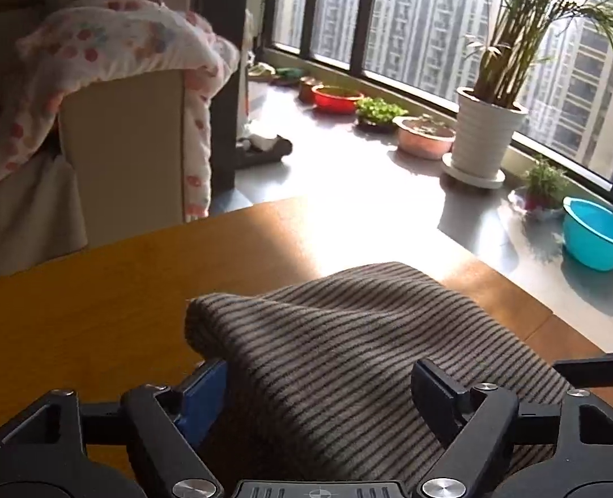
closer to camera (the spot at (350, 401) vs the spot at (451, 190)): spot at (350, 401)
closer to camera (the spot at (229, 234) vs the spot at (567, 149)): spot at (229, 234)
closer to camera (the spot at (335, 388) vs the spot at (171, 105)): spot at (335, 388)
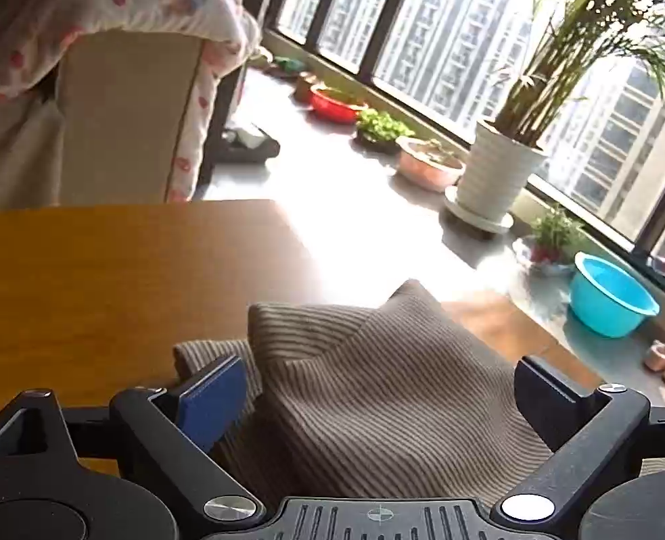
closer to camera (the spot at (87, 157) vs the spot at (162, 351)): spot at (162, 351)
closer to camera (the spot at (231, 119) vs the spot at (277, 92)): spot at (231, 119)
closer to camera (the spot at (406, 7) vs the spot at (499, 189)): spot at (499, 189)
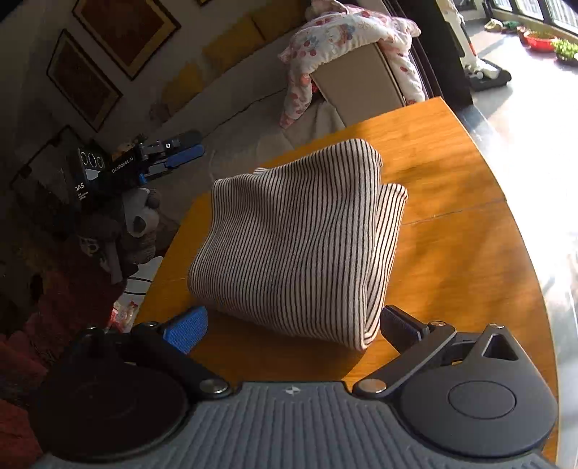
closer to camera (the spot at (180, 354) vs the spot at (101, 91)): spot at (180, 354)
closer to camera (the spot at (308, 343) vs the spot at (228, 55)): spot at (308, 343)
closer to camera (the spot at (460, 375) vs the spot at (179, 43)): spot at (460, 375)
